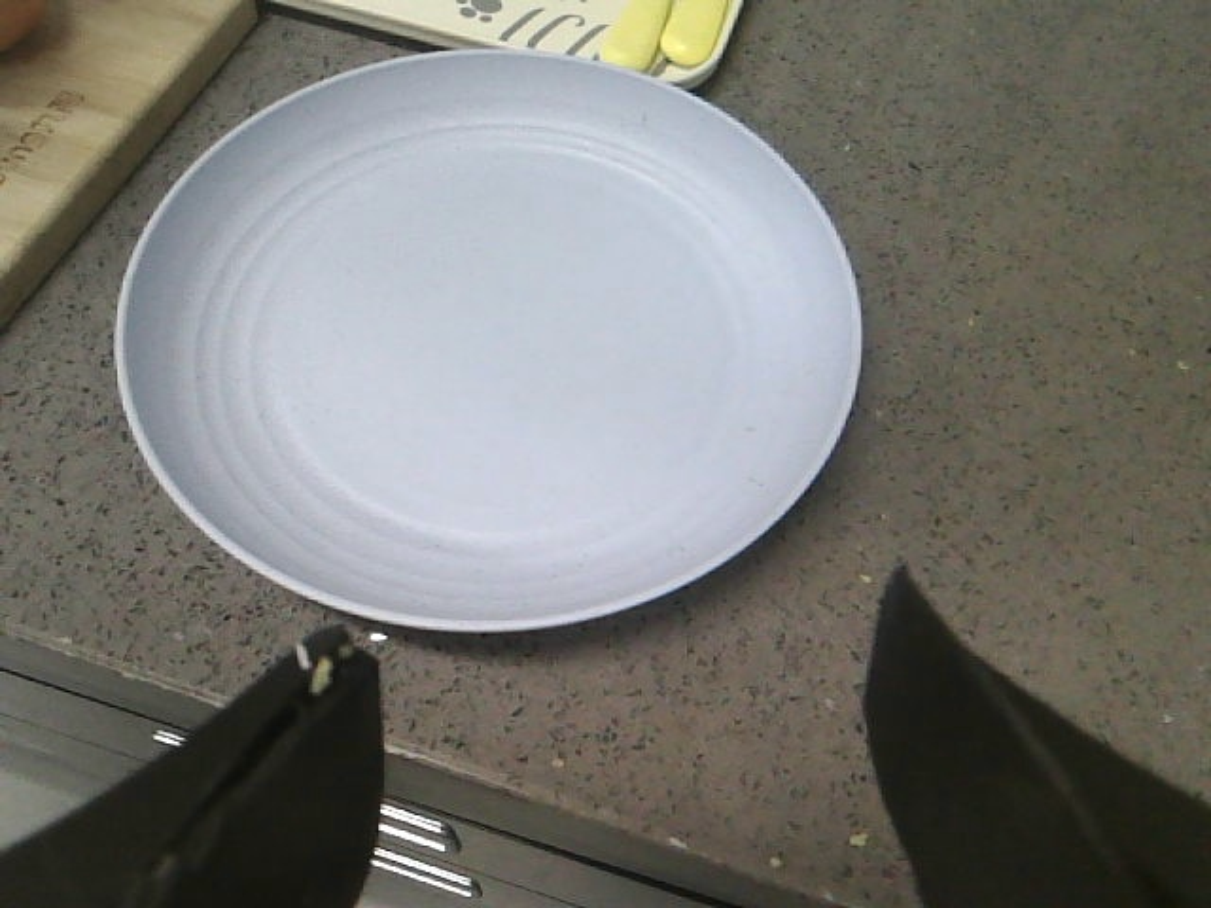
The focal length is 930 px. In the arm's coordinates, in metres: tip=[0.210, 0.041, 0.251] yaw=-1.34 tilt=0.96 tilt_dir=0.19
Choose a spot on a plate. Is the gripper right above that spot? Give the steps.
Plate: at (489, 339)
Going straight down, the gripper lands at: (594, 882)
Error right in the image ≈ -0.036 m
Error up in the image ≈ 0.168 m
Image right, in the arm's axes = (cos(yaw), sin(yaw)) = (cos(-1.34), sin(-1.34)) = (0.229, -0.973)
Image up, in the arm's axes = (-sin(yaw), cos(yaw)) = (0.973, 0.229)
Move = error right × image right + error up × image up = -0.036 × (0.229, -0.973) + 0.168 × (0.973, 0.229) = (0.155, 0.074) m
Target = tip + move = (0.210, 0.041) + (0.155, 0.074) = (0.365, 0.115) m
Length of the move = √(0.155² + 0.074²) = 0.172 m
Lined up (within 0.02 m)? 0.172 ≥ 0.02, so no
